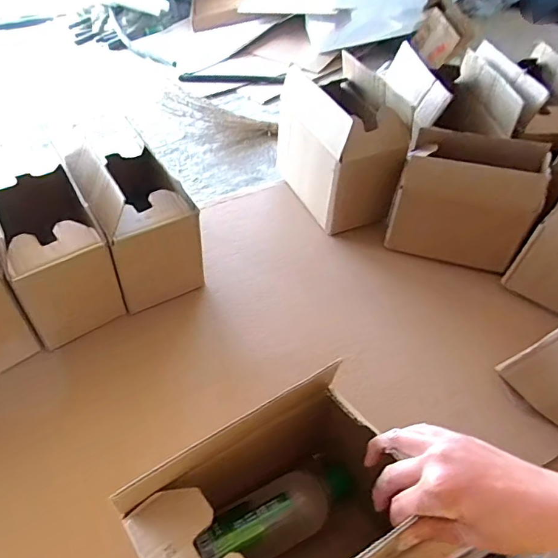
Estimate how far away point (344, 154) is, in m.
0.758
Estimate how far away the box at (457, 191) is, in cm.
74.2
